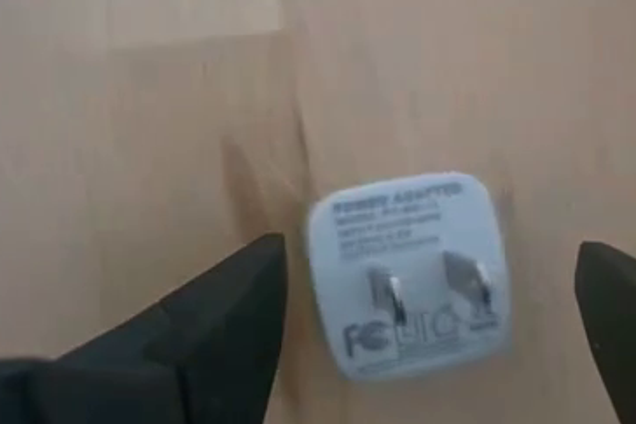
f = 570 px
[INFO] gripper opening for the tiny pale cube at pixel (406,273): 1.2 inches.
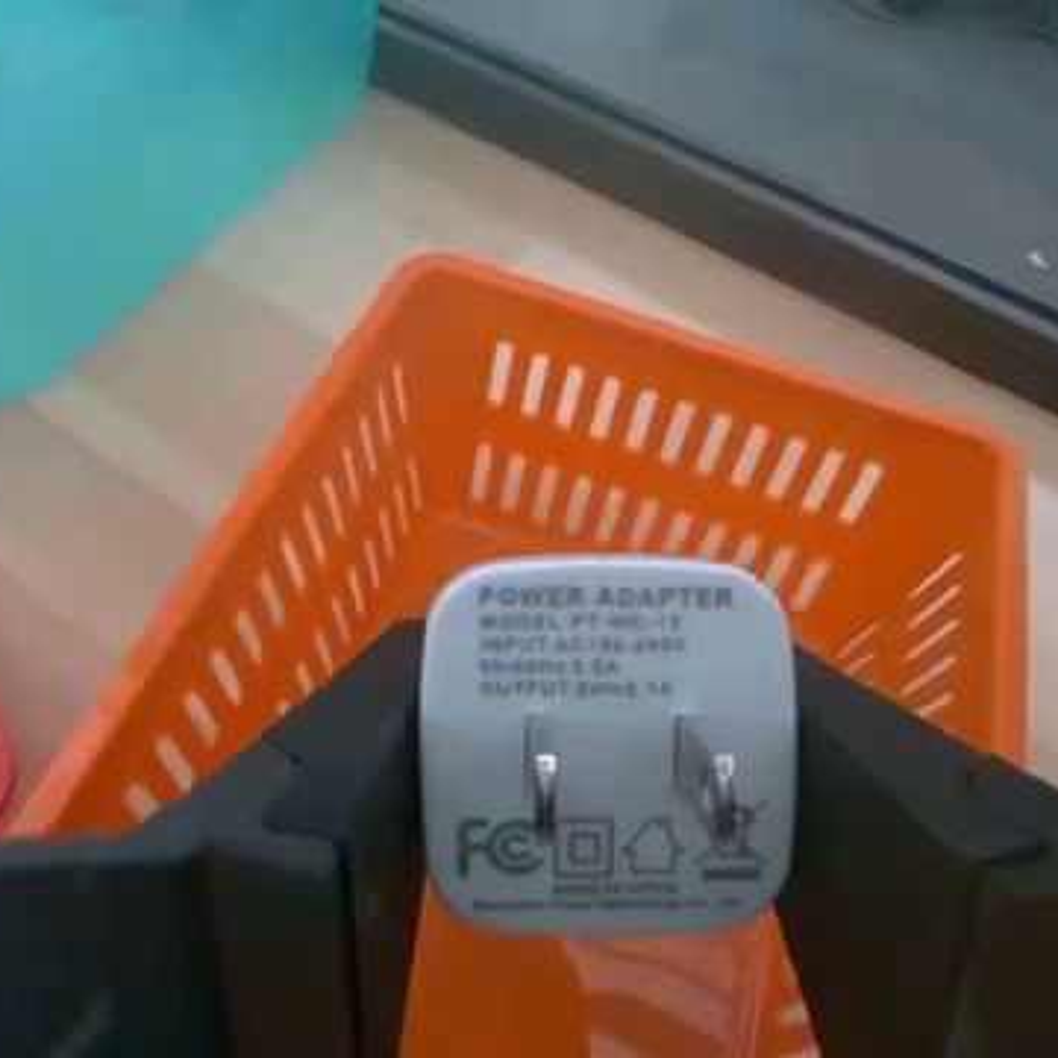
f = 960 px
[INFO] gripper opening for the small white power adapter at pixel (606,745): 1.3 inches.
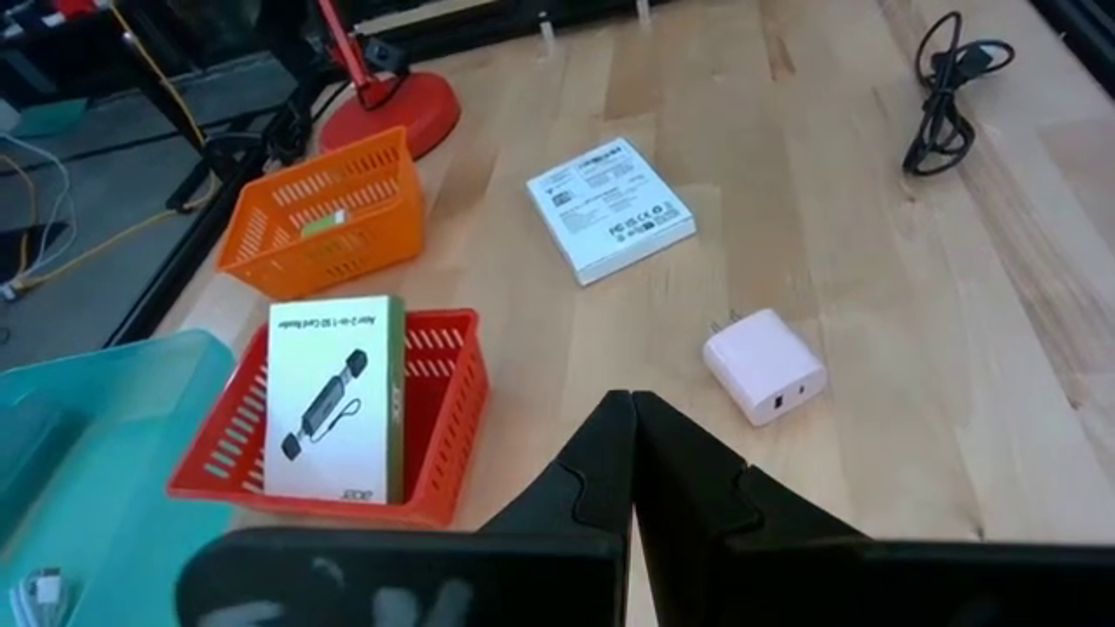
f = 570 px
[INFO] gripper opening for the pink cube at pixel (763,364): 1.7 inches.
